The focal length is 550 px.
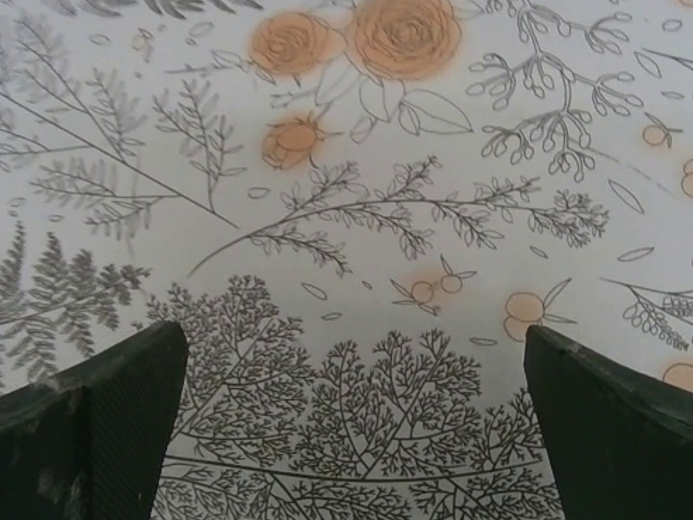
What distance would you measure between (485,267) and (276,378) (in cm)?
7.2

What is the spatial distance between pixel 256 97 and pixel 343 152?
0.039 metres

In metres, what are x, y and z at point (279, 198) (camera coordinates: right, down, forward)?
(-0.022, -0.020, 0.183)

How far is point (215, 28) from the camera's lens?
20.4 centimetres

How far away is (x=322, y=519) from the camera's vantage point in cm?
15.4

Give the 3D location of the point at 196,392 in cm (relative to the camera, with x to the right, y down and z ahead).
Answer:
(-4.6, 4.1, 16.8)

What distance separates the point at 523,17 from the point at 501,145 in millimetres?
50

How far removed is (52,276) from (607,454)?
6.80 inches

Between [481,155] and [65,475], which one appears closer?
[65,475]

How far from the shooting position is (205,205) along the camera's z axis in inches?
7.29

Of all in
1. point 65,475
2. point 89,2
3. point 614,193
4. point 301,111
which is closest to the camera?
point 65,475

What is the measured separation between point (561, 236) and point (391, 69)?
3.18 inches

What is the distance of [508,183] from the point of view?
6.88 inches

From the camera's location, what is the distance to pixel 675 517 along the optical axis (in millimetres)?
80

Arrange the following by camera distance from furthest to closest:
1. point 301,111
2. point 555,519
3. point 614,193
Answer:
1. point 301,111
2. point 614,193
3. point 555,519

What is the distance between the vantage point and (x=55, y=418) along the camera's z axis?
0.260ft

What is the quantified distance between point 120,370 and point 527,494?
0.114m

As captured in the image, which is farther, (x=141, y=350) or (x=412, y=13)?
(x=412, y=13)

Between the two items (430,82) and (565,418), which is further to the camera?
(430,82)

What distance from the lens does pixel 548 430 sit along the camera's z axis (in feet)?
0.434

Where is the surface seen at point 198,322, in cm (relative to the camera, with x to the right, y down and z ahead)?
(-4.7, 2.0, 17.4)

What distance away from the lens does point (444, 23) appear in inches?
7.62

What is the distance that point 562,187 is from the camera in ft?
0.566
